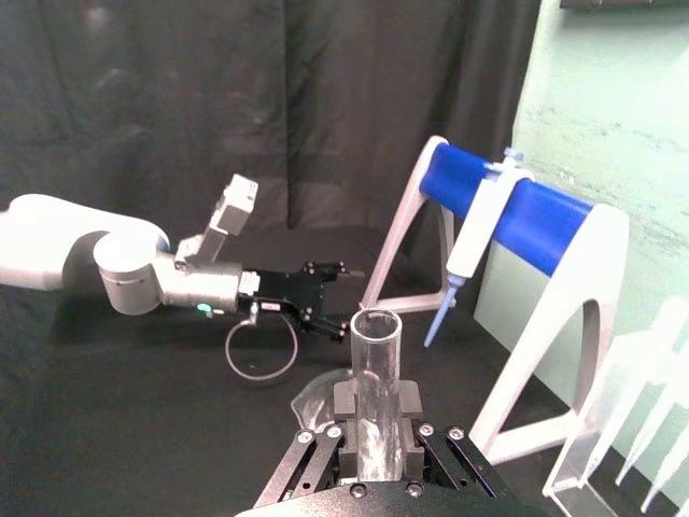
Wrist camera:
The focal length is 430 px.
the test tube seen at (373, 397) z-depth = 137 mm
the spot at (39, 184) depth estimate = 743 mm
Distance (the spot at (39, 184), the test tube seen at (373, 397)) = 836 mm
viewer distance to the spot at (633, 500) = 409 mm
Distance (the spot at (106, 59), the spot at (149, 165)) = 182 mm
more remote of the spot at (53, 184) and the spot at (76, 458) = the spot at (53, 184)
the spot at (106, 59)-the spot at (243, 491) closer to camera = the spot at (243, 491)
